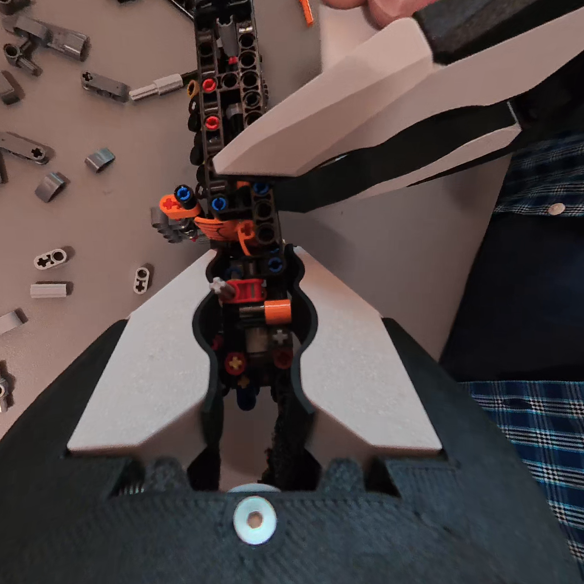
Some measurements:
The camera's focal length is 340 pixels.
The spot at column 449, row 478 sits 62 millimetres from the camera.
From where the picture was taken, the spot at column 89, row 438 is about 61 millimetres away.
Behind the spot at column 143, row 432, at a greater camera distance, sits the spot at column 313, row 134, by 31 millimetres.
